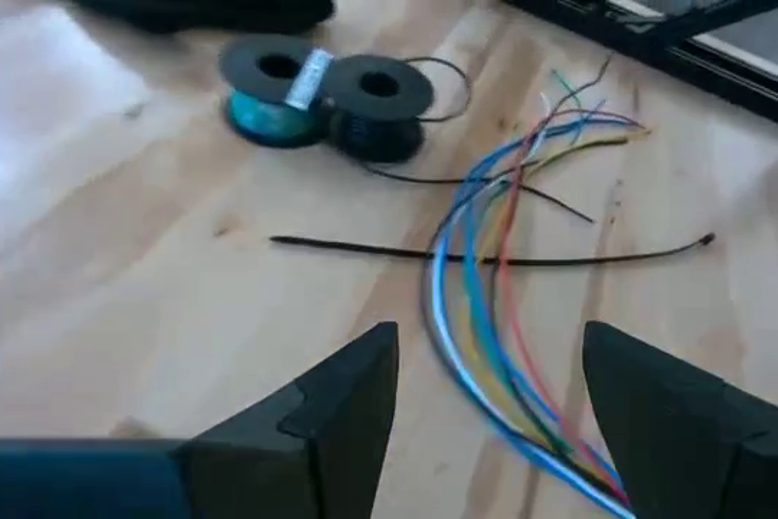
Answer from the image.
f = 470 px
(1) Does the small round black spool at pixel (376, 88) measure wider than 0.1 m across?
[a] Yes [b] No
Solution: b
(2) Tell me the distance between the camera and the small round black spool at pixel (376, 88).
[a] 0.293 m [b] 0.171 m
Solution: a
